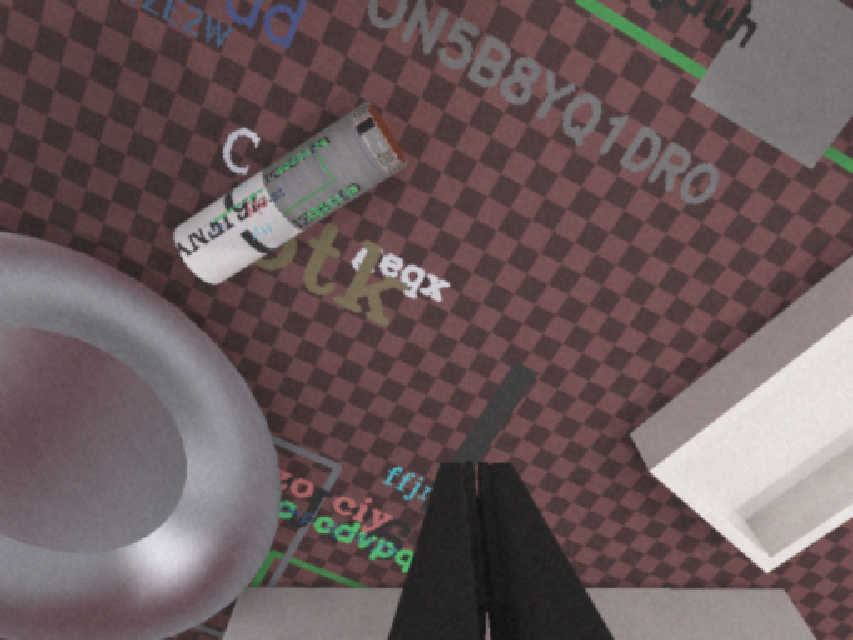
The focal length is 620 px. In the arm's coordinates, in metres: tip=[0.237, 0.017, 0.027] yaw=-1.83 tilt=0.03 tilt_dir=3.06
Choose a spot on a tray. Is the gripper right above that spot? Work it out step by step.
Tray: pixel (778, 444)
Going straight down, the gripper lands at: (453, 267)
Error right in the picture ≈ 0.120 m
Error up in the picture ≈ -0.069 m
Picture right, in the arm's axes = (cos(yaw), sin(yaw)) = (cos(-1.83), sin(-1.83)) = (-0.256, -0.967)
Picture up, in the arm's axes = (-sin(yaw), cos(yaw)) = (0.967, -0.256)
Move = error right · picture right + error up · picture up = 0.120 · (-0.256, -0.967) + (-0.069) · (0.967, -0.256) = (-0.097, -0.098) m
Goal = tip + move = (0.237, 0.017) + (-0.097, -0.098) = (0.140, -0.081) m
Distance to move = √((-0.097)² + (-0.098)²) = 0.138 m
Lined up (within 0.02 m)? 0.138 ≥ 0.02, so no
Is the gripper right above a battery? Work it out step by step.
Battery: pixel (290, 195)
Going straight down, the gripper lands at: (453, 267)
Error right in the picture ≈ -0.047 m
Error up in the picture ≈ 0.028 m
Picture right, in the arm's axes = (cos(yaw), sin(yaw)) = (cos(-1.83), sin(-1.83)) = (-0.256, -0.967)
Picture up, in the arm's axes = (-sin(yaw), cos(yaw)) = (0.967, -0.256)
Move = error right · picture right + error up · picture up = -0.047 · (-0.256, -0.967) + 0.028 · (0.967, -0.256) = (0.039, 0.038) m
Goal = tip + move = (0.237, 0.017) + (0.039, 0.038) = (0.276, 0.055) m
Distance to move = √(0.039² + 0.038²) = 0.054 m
Lined up (within 0.02 m)? 0.054 ≥ 0.02, so no
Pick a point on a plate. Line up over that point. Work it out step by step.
Plate: pixel (120, 457)
Going straight down, the gripper lands at: (453, 267)
Error right in the picture ≈ -0.123 m
Error up in the picture ≈ -0.073 m
Picture right, in the arm's axes = (cos(yaw), sin(yaw)) = (cos(-1.83), sin(-1.83)) = (-0.256, -0.967)
Picture up, in the arm's axes = (-sin(yaw), cos(yaw)) = (0.967, -0.256)
Move = error right · picture right + error up · picture up = -0.123 · (-0.256, -0.967) + (-0.073) · (0.967, -0.256) = (-0.039, 0.138) m
Goal = tip + move = (0.237, 0.017) + (-0.039, 0.138) = (0.198, 0.155) m
Distance to move = √((-0.039)² + 0.138²) = 0.143 m
Lined up before the move (within 0.02 m)? 0.143 ≥ 0.02, so no
